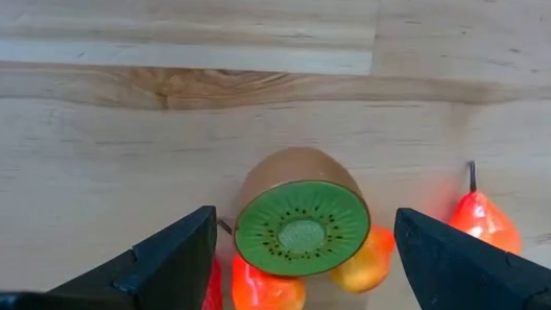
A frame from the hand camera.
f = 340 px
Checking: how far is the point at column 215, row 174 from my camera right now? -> about 13.7 cm
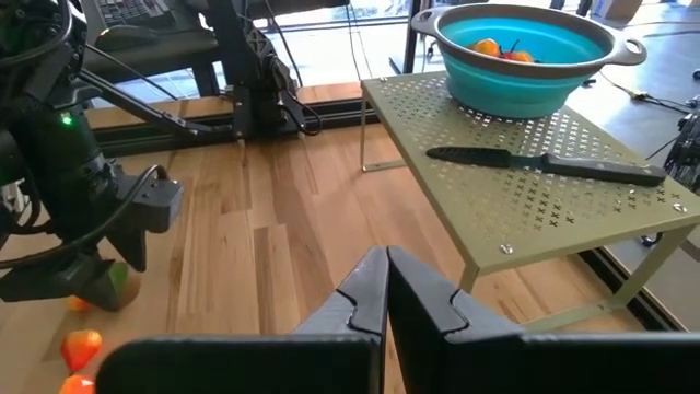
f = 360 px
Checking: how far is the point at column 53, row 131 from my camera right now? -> about 27.5 cm
